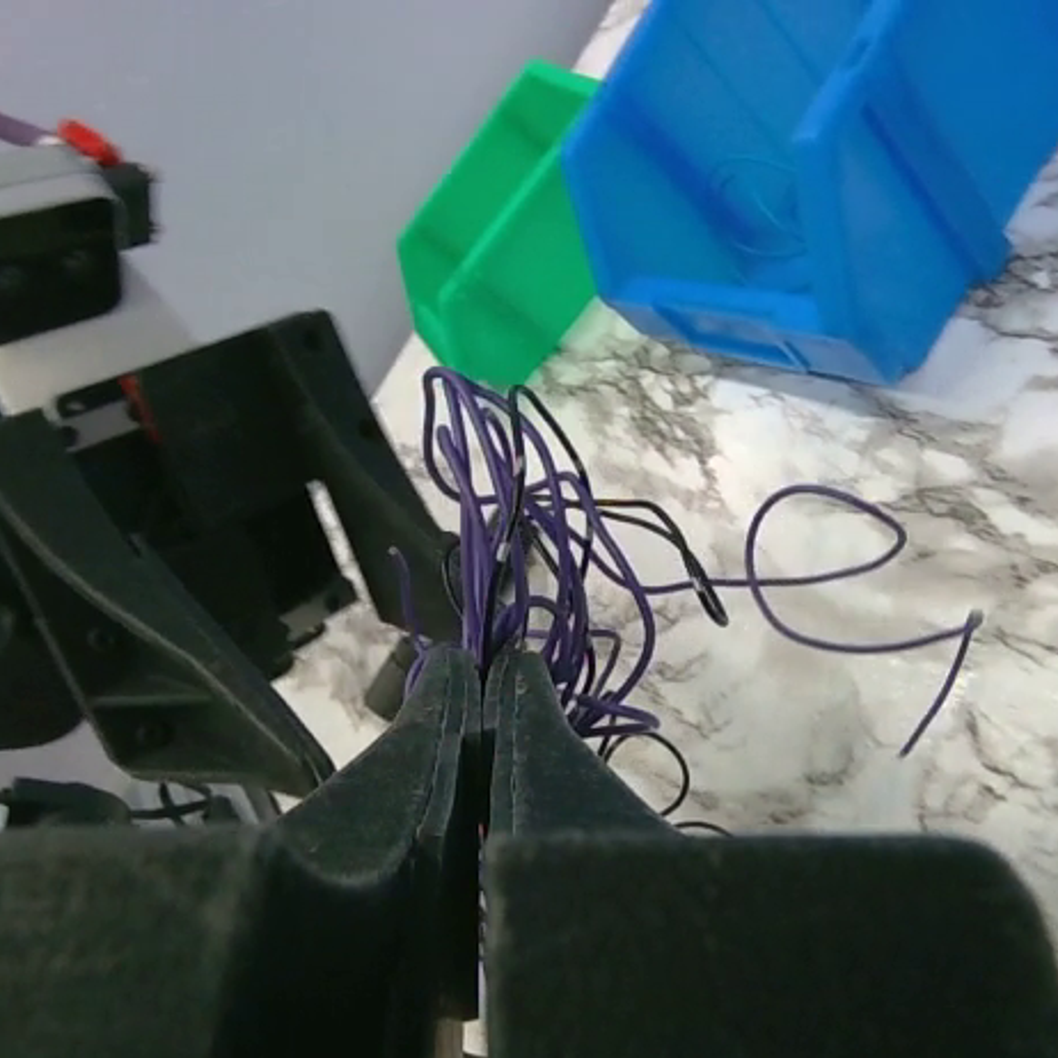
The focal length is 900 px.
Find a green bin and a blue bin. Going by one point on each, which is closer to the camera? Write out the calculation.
Green bin: at (495, 269), depth ≈ 48.8 cm
Blue bin: at (869, 115), depth ≈ 27.9 cm
Compare the depths: 27.9 < 48.8
Closer: blue bin
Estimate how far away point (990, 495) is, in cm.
30.4
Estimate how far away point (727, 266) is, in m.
0.44
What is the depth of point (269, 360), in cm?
26.4
